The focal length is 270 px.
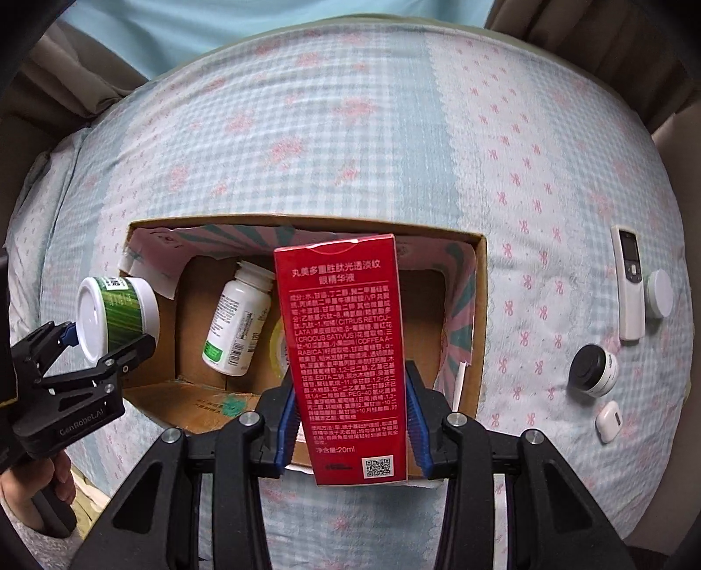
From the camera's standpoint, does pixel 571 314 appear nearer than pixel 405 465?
No

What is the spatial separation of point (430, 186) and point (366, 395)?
0.241 meters

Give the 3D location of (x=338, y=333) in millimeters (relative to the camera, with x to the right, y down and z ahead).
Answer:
(-4, 12, 91)

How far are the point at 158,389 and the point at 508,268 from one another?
1.277 feet

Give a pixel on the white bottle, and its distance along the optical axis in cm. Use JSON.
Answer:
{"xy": [239, 322], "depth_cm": 22.5}

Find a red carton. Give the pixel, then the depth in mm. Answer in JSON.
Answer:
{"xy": [344, 351], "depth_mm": 92}

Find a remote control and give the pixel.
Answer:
[630,285]

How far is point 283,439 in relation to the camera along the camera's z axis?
0.236ft

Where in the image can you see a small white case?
[610,422]

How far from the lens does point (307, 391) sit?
94 millimetres

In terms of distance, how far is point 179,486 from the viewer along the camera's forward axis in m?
0.048

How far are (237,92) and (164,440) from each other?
46.8 cm

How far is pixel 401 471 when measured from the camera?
96mm

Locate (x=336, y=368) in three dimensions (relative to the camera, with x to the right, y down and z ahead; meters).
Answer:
(-0.005, 0.024, 0.093)

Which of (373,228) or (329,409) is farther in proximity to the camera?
(373,228)

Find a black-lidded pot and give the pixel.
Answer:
(594, 371)

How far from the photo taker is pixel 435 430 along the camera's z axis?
7.1cm

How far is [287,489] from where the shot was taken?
0.794 feet

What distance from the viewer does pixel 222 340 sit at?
0.732ft

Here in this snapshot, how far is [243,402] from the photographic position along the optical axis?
0.224m

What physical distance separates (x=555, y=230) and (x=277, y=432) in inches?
13.00

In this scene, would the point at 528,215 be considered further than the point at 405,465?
Yes
